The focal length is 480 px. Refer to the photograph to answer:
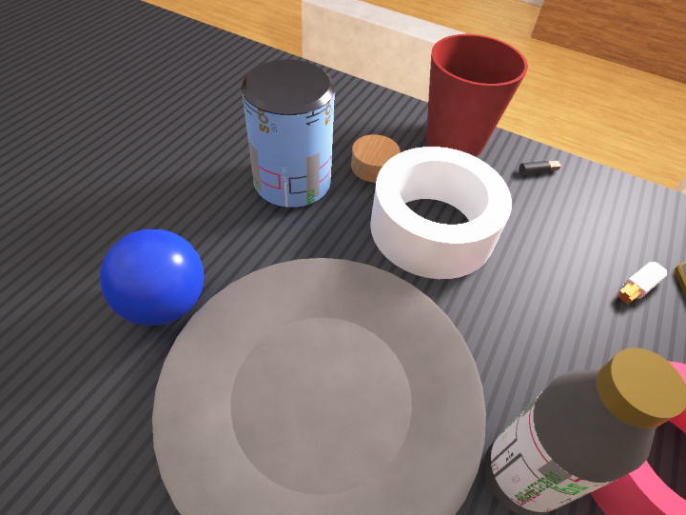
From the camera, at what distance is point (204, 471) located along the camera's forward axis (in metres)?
0.29

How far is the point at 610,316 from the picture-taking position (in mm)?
388

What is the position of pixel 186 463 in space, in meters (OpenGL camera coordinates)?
(-0.095, -0.124, -0.290)

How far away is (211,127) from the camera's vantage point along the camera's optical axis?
510 mm

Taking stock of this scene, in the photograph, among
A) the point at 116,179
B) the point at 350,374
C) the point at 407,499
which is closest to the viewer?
the point at 407,499

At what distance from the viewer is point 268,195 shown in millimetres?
433

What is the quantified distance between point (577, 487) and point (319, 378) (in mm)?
170

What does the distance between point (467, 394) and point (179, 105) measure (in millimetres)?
428

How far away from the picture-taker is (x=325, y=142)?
400 millimetres

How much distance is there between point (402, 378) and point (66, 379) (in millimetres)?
236

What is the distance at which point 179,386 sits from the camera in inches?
12.53

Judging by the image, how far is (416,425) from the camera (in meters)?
0.32

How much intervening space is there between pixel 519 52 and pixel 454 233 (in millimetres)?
210

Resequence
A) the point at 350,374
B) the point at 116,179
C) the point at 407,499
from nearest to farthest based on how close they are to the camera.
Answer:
the point at 407,499 → the point at 350,374 → the point at 116,179

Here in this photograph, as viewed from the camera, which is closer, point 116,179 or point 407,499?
point 407,499

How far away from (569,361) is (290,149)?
0.27 meters

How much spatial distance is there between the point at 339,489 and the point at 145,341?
0.576ft

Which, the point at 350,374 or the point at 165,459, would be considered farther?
the point at 350,374

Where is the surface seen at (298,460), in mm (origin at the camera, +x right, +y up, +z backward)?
(-29, -129, -305)

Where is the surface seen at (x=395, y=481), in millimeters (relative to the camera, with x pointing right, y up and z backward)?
(33, -139, -297)

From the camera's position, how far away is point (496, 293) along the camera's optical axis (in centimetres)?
39.6

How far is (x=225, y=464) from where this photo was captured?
11.68 inches
